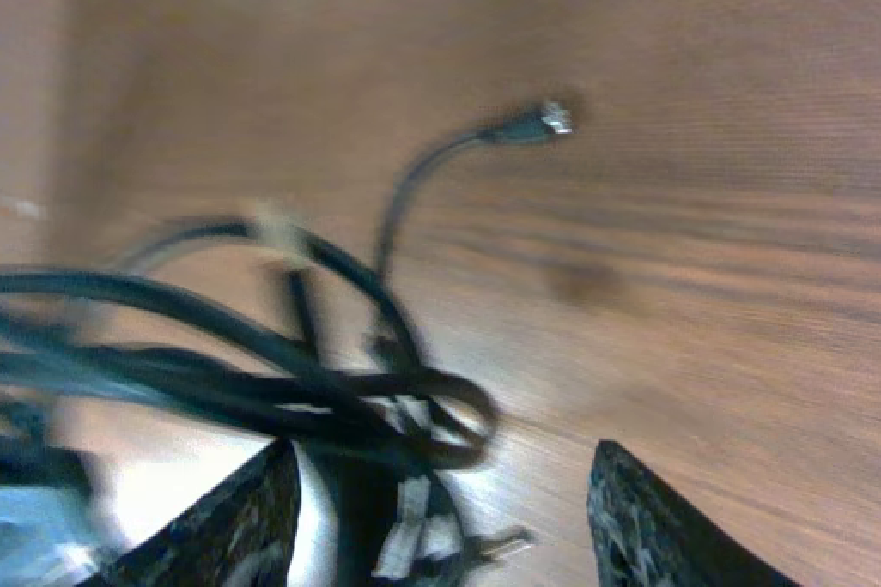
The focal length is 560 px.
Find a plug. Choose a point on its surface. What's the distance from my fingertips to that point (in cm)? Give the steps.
Where the fingertips would meet: pixel (442, 480), depth: about 9.5 cm
Plug: pixel (541, 124), depth: about 25.2 cm
Forward = object depth - fingertip depth = 25.2 - 9.5 = 15.7 cm
Right of the fingertips: about 4.4 cm
Down from the fingertips: about -10.3 cm
Straight-line distance = sqrt(forward^2 + right^2 + down^2) = sqrt(15.7^2 + 4.4^2 + (-10.3)^2) = 19.3 cm
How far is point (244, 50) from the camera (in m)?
0.436
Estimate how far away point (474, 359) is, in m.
0.270
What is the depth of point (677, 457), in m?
0.206
